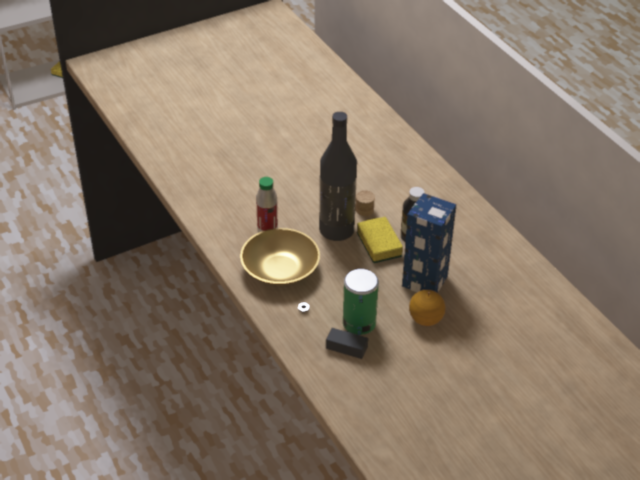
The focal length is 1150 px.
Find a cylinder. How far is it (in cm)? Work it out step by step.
Pixel: (365, 203)
Endpoints: (364, 215), (366, 190)
Span in the image = √((366 − 364)² + (215 − 190)²) = 25 px
Real span ≈ 5.4 cm
Distance from the camera = focal length × real span ÷ span in the image = 1150 × 5.4 ÷ 25 = 248.4 cm
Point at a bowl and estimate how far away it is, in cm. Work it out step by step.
Pixel: (280, 256)
Endpoints: (241, 256), (319, 256)
Span in the image = 319 − 241 = 78 px
Real span ≈ 16.0 cm
Distance from the camera = focal length × real span ÷ span in the image = 1150 × 16.0 ÷ 78 = 235.9 cm
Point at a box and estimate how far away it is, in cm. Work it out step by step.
Pixel: (428, 243)
Endpoints: (405, 240), (451, 246)
Span in the image = √((451 − 405)² + (246 − 240)²) = 46 px
Real span ≈ 9.5 cm
Distance from the camera = focal length × real span ÷ span in the image = 1150 × 9.5 ÷ 46 = 237.5 cm
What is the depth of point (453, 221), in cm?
223.9
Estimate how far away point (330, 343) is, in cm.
218.9
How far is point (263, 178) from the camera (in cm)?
236.4
